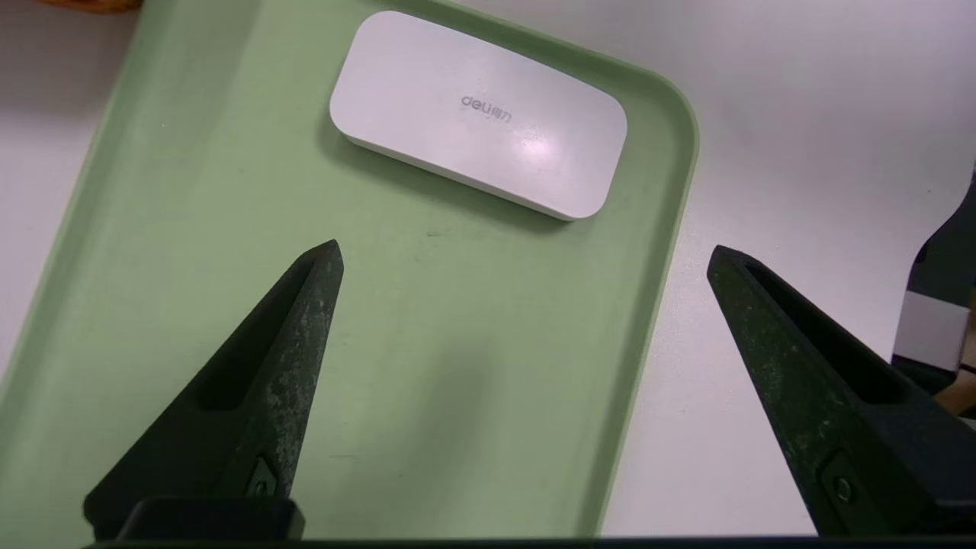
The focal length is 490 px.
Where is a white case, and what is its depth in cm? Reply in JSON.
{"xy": [479, 114], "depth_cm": 21.4}
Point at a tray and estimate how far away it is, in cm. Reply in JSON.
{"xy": [191, 229], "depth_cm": 23.0}
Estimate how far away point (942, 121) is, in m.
0.274
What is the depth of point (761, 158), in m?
0.262
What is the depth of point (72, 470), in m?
0.218
